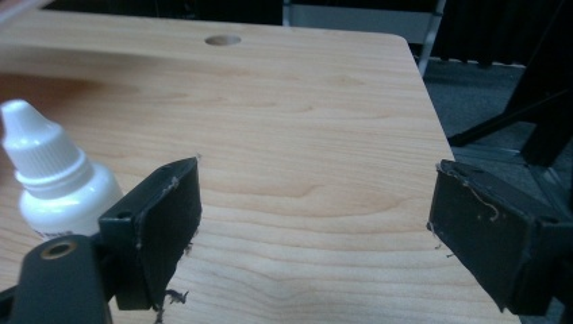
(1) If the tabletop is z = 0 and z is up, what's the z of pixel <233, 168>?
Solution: It's 0 mm up.
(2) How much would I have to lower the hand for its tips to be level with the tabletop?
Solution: The tips are 53 mm up.
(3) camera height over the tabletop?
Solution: It's 129 mm up.
